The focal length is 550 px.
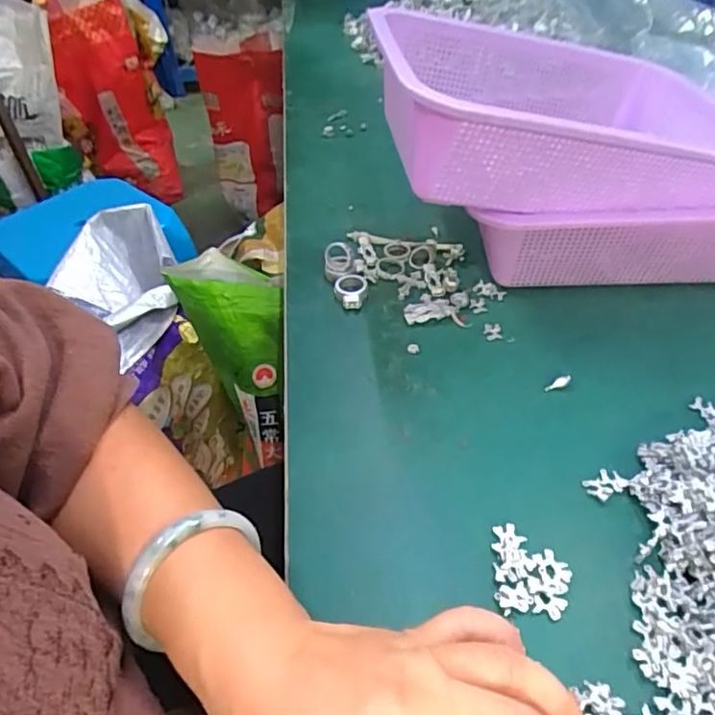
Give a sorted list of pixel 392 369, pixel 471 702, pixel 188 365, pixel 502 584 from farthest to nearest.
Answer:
pixel 188 365, pixel 392 369, pixel 502 584, pixel 471 702

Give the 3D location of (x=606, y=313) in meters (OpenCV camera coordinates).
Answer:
(0.188, -0.033, 0.411)

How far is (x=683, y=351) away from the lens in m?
0.379

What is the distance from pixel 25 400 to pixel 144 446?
0.059 m

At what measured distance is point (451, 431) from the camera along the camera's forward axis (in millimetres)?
342

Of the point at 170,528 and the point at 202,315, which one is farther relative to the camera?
the point at 202,315

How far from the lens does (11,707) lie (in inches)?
5.95

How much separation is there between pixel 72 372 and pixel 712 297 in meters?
0.447

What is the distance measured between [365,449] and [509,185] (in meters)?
0.188

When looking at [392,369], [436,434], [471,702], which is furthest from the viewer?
[392,369]

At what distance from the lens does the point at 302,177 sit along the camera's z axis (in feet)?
1.911

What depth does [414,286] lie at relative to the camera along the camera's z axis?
0.438m

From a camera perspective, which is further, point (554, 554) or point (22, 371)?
point (554, 554)

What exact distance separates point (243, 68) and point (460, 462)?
4.281 ft

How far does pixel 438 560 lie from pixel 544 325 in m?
0.200

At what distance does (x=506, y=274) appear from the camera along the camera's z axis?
418 millimetres

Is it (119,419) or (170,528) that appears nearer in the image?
(170,528)

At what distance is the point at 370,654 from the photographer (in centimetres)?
20.6

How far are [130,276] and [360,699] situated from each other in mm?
802

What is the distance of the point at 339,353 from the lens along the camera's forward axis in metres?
0.390

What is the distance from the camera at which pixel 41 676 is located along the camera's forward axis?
16.4 centimetres

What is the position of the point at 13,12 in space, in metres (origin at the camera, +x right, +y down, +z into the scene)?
(-0.784, -0.788, 1.245)

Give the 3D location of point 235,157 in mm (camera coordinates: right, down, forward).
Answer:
(-347, -572, 1558)
